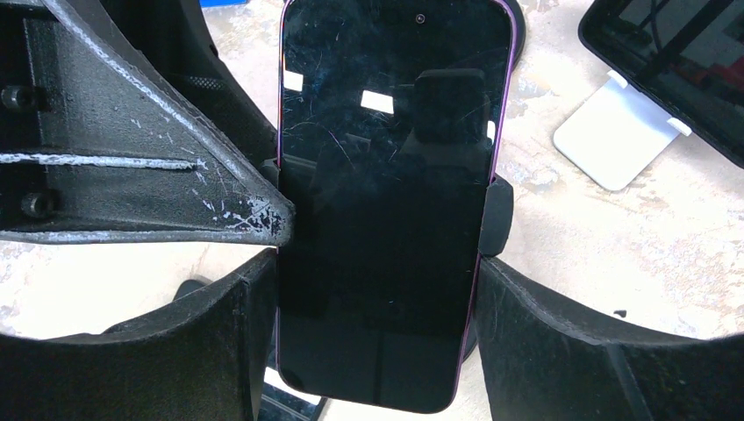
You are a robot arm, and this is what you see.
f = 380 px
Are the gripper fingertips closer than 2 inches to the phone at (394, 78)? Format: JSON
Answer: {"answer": false}
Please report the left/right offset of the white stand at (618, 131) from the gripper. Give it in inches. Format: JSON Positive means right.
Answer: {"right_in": 7.4}
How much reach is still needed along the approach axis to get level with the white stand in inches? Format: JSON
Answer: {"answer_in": 6.0}
